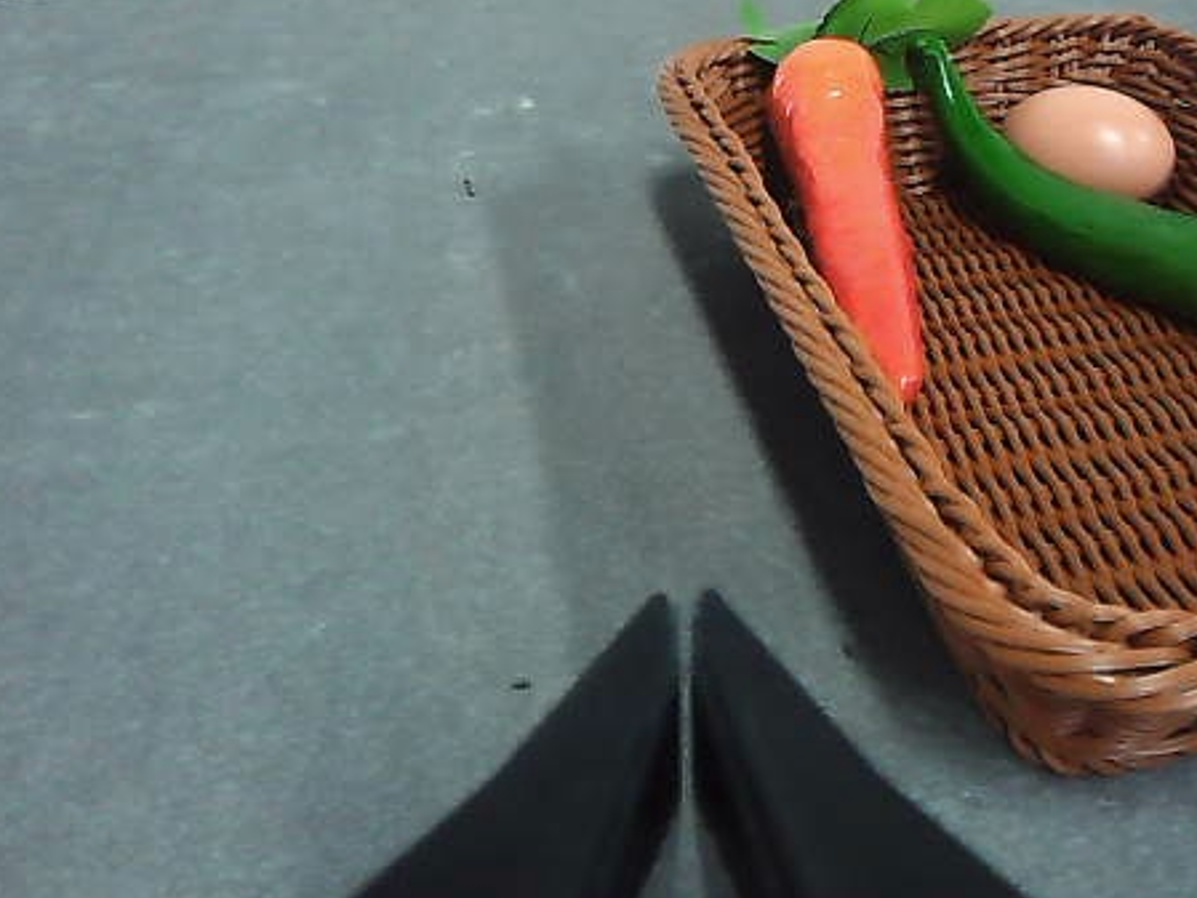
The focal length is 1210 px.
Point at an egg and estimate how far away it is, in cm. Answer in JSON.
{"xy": [1091, 137], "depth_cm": 40.7}
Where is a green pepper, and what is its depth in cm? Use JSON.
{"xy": [1121, 241], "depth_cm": 37.2}
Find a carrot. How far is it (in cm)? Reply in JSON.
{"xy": [854, 203], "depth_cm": 35.9}
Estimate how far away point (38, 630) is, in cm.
28.3
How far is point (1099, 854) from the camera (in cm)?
23.7
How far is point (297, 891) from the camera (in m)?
0.23
